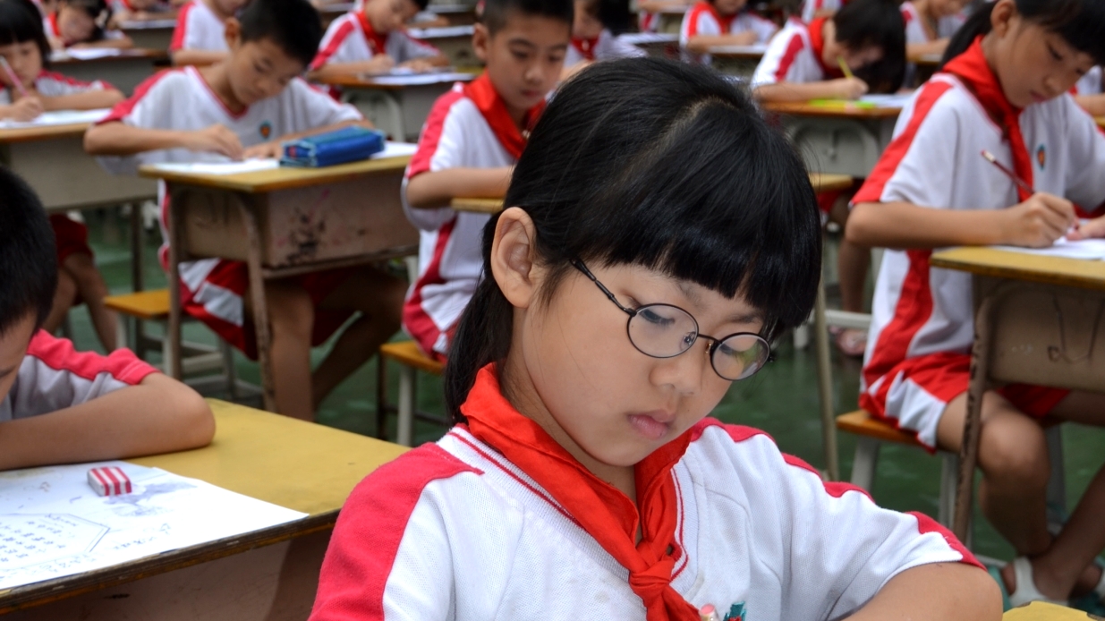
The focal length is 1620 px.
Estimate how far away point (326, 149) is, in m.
3.705
